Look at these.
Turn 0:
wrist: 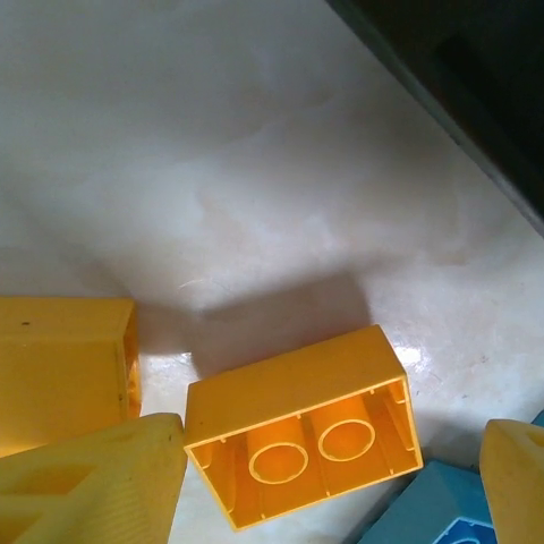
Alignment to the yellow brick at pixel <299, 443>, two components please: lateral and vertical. 0.8cm to the left and 0.2cm down to line up with the yellow brick at pixel <299, 443>.
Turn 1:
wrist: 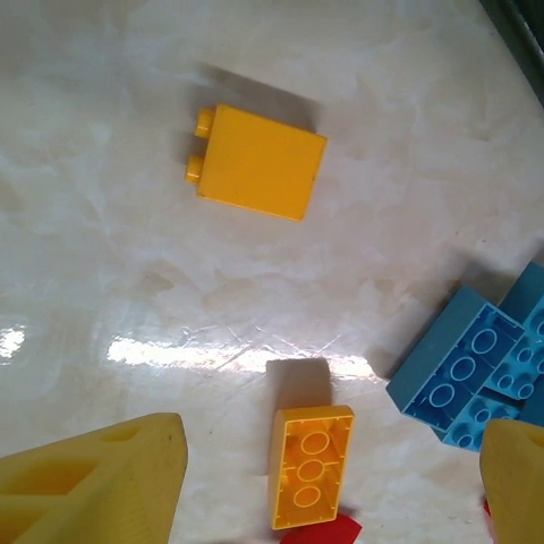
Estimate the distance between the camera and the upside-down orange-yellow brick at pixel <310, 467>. 20.5cm or so.
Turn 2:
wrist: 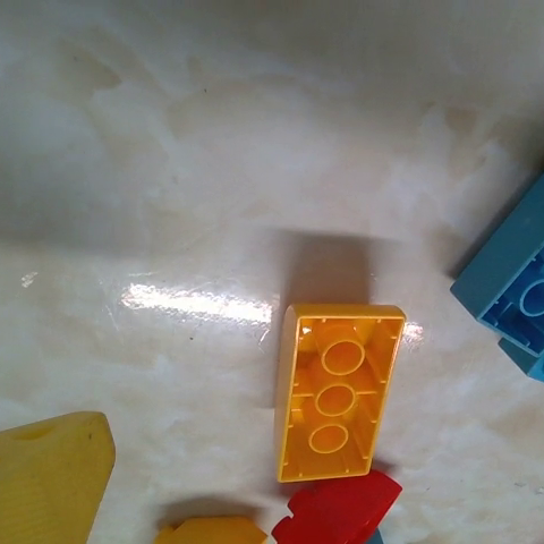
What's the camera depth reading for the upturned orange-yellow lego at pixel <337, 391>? About 13.8cm.
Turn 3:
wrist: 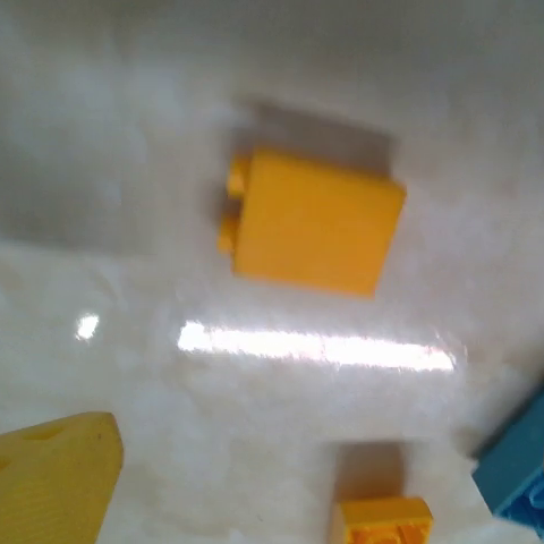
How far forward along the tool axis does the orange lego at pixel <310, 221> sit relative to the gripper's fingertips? 3.4cm in the pointing direction.
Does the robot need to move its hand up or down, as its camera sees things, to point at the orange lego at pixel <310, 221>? It has to go up to point at the orange lego at pixel <310, 221>.
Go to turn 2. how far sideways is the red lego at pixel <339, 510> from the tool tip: Best guess: 0.2cm to the right.
